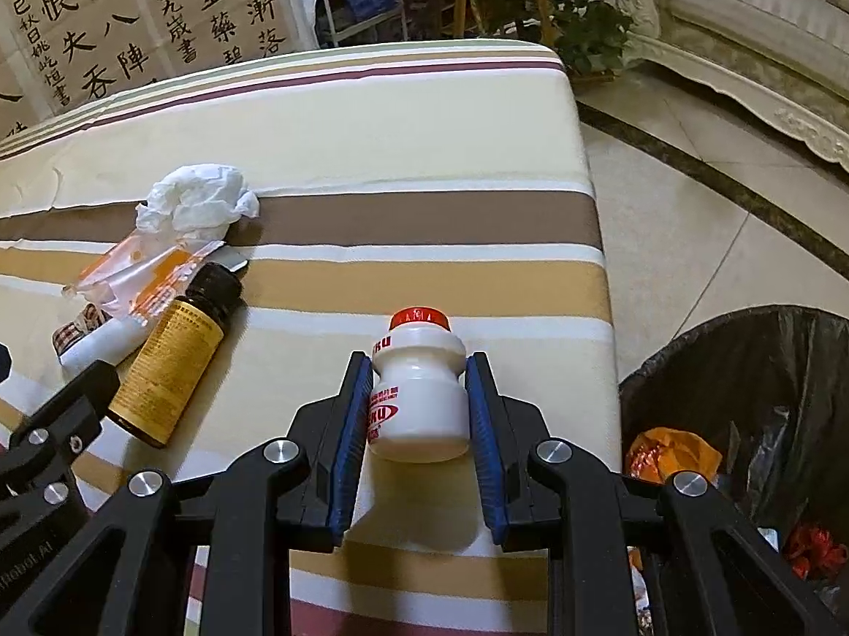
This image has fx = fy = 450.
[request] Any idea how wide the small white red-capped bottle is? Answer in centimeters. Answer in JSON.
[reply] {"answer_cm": 2.2}
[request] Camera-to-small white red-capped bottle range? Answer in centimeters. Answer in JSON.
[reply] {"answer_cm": 10.4}
